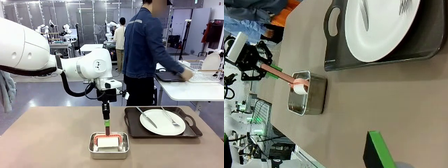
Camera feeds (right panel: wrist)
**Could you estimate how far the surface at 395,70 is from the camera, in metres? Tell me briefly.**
From the lens, the surface at 395,70 is about 0.432 m away.

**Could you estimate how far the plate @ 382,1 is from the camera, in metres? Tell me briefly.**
From the lens, the plate @ 382,1 is about 0.469 m away.

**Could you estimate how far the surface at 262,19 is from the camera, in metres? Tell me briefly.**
From the lens, the surface at 262,19 is about 1.802 m away.

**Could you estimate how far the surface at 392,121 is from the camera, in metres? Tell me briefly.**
From the lens, the surface at 392,121 is about 0.415 m away.

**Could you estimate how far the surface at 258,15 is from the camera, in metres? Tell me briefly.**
From the lens, the surface at 258,15 is about 1.780 m away.

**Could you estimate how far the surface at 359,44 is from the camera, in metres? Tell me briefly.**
From the lens, the surface at 359,44 is about 0.516 m away.

